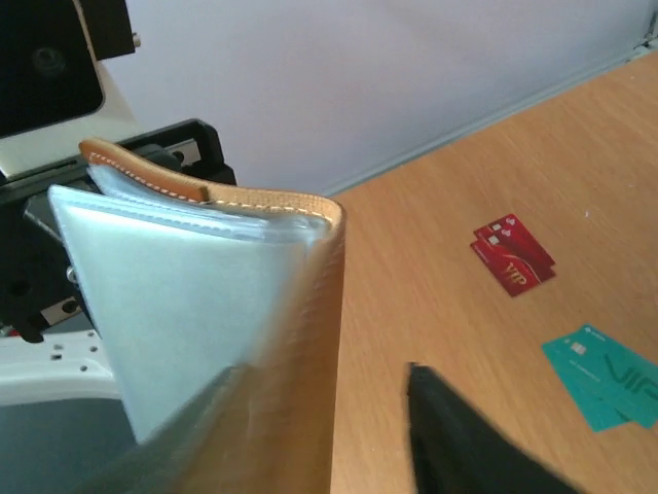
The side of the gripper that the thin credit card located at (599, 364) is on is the right.
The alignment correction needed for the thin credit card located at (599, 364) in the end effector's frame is 9.9 inches right and 7.5 inches down.
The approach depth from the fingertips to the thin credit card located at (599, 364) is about 8.5 inches.
